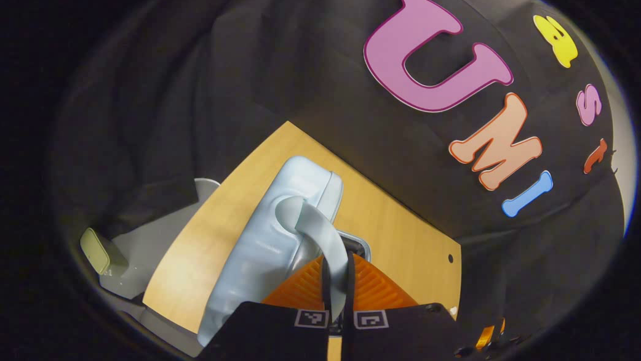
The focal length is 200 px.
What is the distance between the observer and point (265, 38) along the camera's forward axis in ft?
1.313

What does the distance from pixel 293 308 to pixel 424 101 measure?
514 millimetres

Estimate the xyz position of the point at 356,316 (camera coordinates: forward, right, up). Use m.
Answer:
(0.063, 0.013, -0.066)

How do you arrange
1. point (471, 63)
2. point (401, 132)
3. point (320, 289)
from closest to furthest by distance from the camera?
point (320, 289) < point (471, 63) < point (401, 132)

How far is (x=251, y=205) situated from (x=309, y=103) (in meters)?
0.369

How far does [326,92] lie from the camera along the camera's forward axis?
498 millimetres

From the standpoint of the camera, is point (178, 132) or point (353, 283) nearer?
point (353, 283)

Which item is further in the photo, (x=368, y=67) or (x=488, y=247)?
(x=488, y=247)

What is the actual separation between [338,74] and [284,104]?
22.1 cm

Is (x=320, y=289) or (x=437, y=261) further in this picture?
(x=437, y=261)

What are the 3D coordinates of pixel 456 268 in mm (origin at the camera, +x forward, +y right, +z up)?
(718, 657, -512)

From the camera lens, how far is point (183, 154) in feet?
2.410

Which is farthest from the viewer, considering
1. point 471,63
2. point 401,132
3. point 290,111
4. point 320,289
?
point 290,111

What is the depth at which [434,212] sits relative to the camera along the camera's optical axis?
0.709 meters

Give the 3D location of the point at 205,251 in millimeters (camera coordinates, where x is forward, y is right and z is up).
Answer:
(344, -249, -169)

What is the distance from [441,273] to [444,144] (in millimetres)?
643

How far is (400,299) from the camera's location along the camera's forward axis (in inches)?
2.99

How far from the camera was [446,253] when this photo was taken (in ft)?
2.414

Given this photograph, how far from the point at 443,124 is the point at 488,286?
41.66 inches

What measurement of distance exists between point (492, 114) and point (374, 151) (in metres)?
0.388

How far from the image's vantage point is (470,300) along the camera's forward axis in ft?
2.276

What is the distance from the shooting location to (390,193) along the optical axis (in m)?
0.722

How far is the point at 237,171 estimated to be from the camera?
48.8 centimetres
